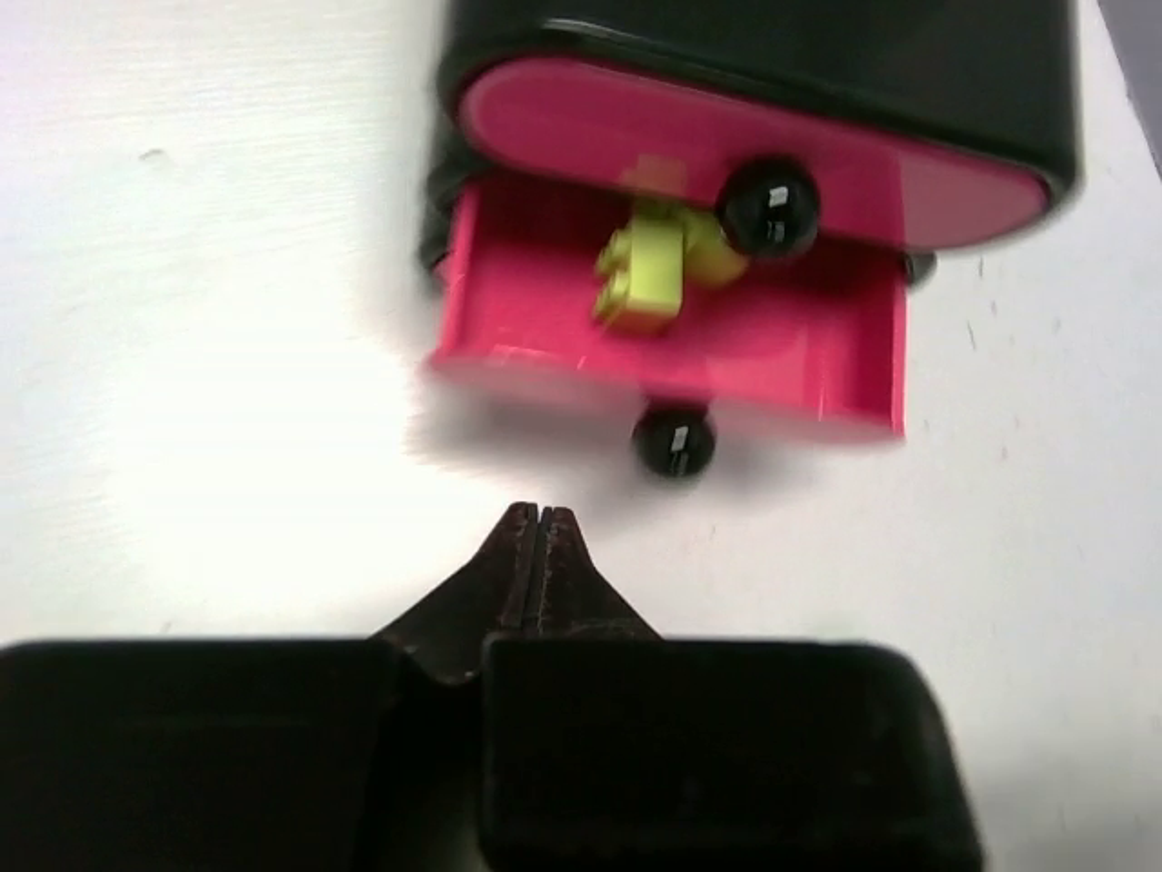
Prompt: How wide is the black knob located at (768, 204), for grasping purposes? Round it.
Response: 3 cm

